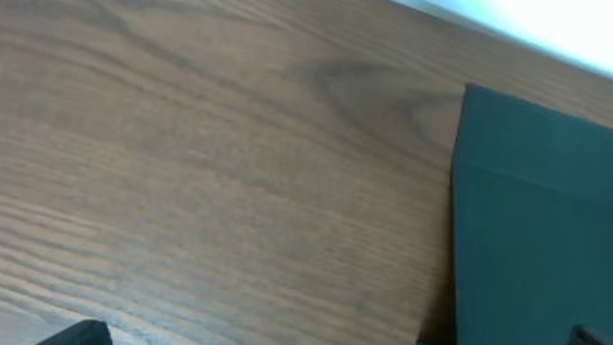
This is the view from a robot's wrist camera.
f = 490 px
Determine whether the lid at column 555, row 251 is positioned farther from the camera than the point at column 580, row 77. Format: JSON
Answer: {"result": false}
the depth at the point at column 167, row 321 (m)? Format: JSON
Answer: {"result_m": 0.384}
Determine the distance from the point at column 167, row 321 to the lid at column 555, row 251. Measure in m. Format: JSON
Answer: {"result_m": 0.323}
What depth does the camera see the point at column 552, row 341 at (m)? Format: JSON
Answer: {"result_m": 0.346}
